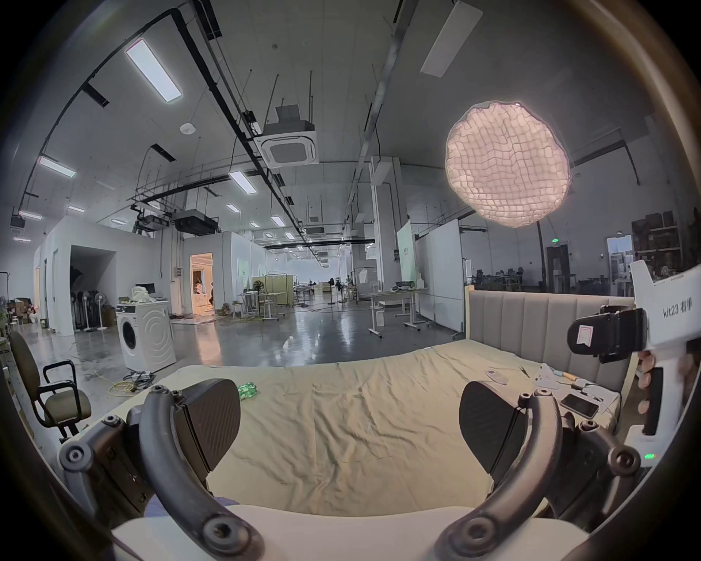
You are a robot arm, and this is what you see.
I need to know which is nearer the camera, pixel (x=340, y=106) or pixel (x=260, y=348). -> pixel (x=260, y=348)
What distance is pixel (x=438, y=194) from the camera at? -> ~754 cm
camera to pixel (x=379, y=336) longer than camera to pixel (x=190, y=332)? (Y/N) -> N
